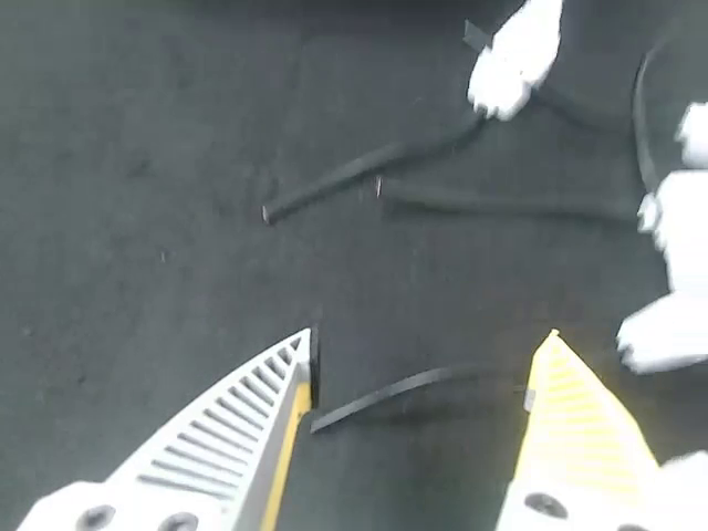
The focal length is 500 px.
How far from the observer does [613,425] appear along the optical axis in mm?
93

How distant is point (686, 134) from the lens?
10.62 inches

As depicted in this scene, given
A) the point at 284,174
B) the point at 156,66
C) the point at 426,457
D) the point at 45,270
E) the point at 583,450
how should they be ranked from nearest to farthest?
the point at 583,450
the point at 426,457
the point at 45,270
the point at 284,174
the point at 156,66

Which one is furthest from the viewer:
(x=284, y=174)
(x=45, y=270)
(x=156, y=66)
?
(x=156, y=66)

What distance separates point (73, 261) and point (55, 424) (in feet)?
0.217

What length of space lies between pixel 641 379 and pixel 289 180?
0.576ft

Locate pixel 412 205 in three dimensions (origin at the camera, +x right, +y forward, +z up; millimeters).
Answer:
(33, 239, 26)

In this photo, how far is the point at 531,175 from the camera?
0.254 metres

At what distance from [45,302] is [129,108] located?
0.105 meters

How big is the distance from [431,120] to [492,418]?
152 mm

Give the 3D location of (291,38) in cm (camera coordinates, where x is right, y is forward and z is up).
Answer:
(-2.8, 28.4, 12.5)

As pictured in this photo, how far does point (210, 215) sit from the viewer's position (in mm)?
228

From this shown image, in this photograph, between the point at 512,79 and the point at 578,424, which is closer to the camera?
the point at 578,424

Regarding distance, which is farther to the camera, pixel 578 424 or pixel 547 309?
pixel 547 309

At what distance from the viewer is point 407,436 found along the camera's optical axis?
0.191 metres

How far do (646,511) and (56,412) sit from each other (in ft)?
0.611

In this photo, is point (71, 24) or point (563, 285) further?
point (71, 24)

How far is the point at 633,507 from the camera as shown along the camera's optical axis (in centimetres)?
7.5

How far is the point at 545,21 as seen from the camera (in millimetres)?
256

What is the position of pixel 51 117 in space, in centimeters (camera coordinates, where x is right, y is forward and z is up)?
(-14.1, 24.5, 6.9)

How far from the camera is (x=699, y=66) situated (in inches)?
11.91

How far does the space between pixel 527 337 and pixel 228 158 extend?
0.159 m

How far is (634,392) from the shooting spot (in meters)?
0.207
